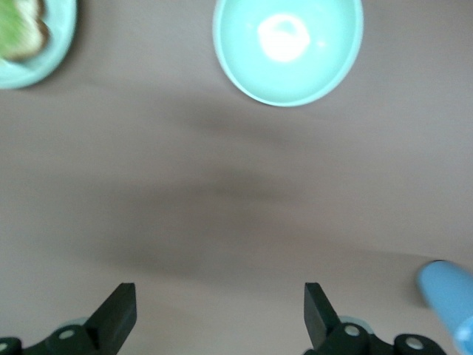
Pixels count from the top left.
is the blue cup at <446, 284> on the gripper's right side yes
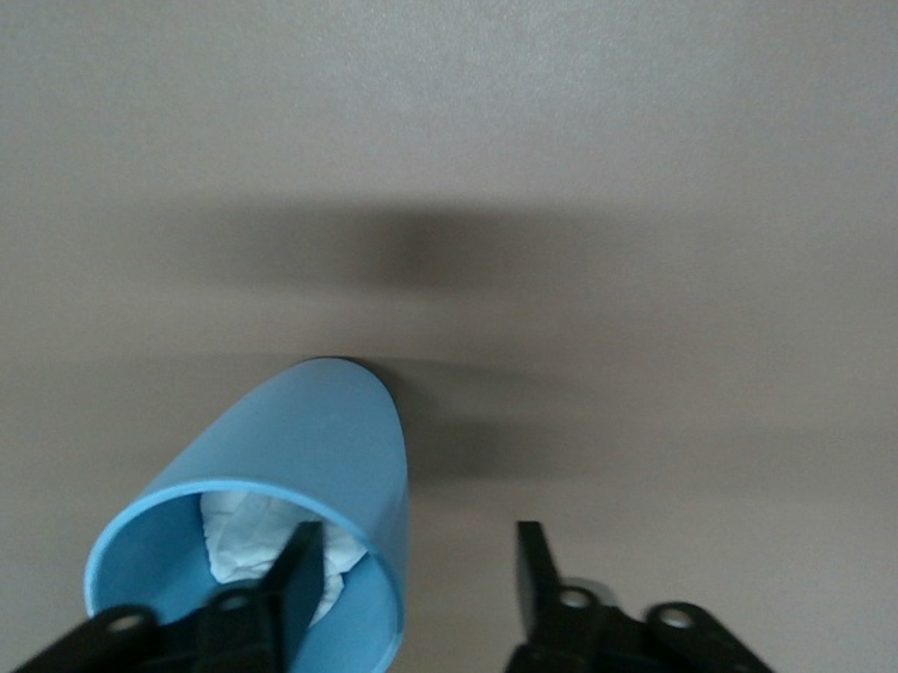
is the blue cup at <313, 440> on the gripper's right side no
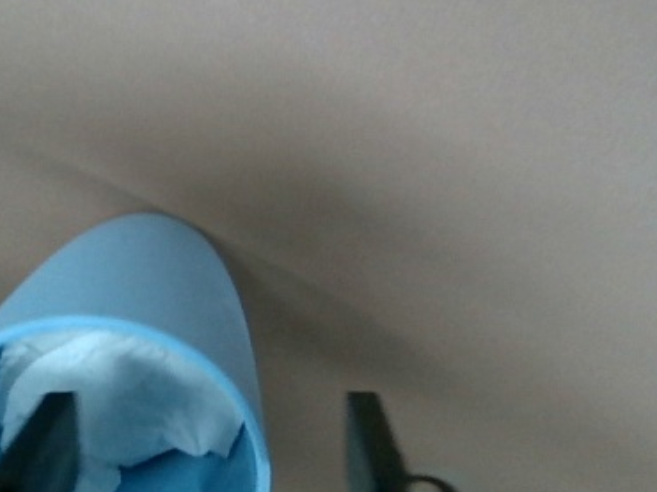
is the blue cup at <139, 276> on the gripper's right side no
